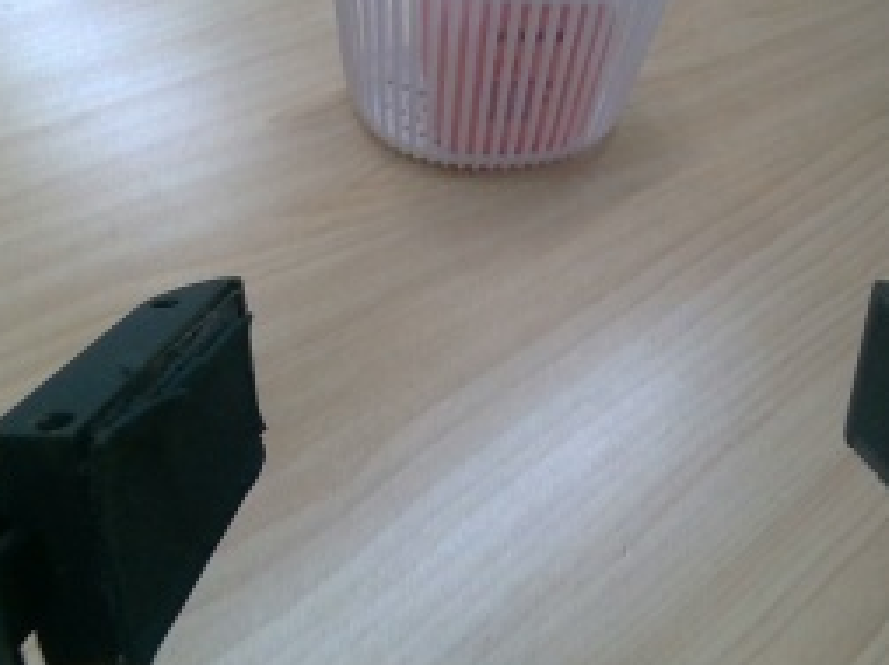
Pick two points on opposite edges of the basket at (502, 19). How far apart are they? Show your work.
Real span ≈ 12.1 cm
Edge pixels: (341, 42), (649, 42)
Span in pixels = 649 − 341 = 308 px
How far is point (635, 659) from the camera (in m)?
0.214
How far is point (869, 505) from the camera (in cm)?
25.1
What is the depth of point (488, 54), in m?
0.276
